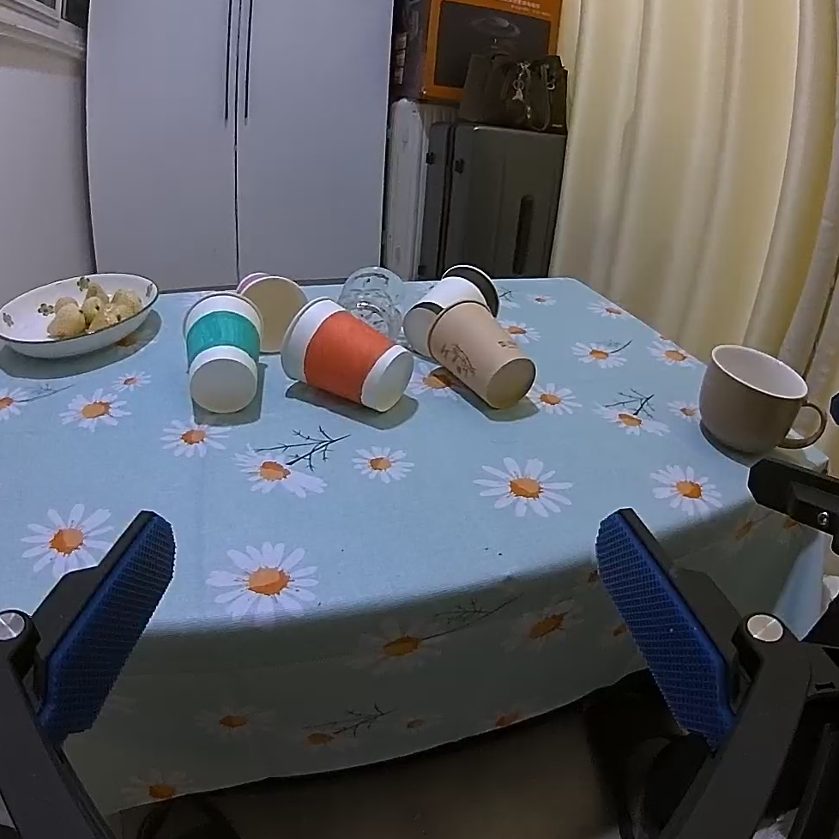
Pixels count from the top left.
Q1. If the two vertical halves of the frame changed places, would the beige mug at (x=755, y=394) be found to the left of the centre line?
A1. yes

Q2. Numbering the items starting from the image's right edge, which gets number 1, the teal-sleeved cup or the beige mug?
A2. the beige mug

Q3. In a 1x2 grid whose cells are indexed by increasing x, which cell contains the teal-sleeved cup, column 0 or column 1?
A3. column 0

